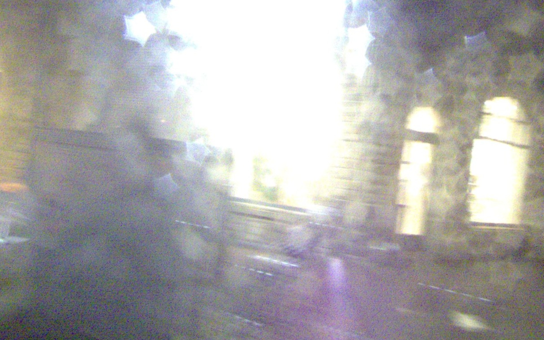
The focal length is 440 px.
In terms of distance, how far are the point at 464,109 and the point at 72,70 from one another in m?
8.04

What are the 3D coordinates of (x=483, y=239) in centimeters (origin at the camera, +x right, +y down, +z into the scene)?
(437, 137, 881)

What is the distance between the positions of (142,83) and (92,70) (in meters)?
1.22

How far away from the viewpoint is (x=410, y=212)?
24.6 feet

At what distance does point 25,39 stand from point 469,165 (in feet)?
33.5

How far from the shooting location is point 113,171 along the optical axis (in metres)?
3.39

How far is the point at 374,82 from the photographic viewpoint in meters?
7.00

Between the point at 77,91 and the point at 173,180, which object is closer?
the point at 173,180

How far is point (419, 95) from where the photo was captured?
7.32 m

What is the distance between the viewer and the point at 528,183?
1001cm

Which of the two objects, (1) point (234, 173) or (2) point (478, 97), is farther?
(2) point (478, 97)

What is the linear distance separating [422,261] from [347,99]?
10.3 ft

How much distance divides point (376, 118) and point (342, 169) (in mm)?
954

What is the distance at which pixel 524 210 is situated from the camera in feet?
32.9

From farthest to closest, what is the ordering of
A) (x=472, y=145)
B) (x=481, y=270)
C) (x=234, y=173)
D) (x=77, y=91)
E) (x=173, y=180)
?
(x=77, y=91)
(x=472, y=145)
(x=481, y=270)
(x=234, y=173)
(x=173, y=180)

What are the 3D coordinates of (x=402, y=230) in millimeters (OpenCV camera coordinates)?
(2258, 997, 7438)

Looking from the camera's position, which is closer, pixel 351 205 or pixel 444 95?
pixel 351 205

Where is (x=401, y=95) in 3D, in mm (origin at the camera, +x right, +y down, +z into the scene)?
(2075, -1142, 6936)

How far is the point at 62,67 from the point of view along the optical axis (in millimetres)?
10352

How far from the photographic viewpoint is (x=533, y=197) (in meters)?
9.99

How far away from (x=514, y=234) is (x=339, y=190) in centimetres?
490

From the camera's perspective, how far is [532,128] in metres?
9.97

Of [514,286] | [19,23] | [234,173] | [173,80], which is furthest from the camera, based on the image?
[19,23]
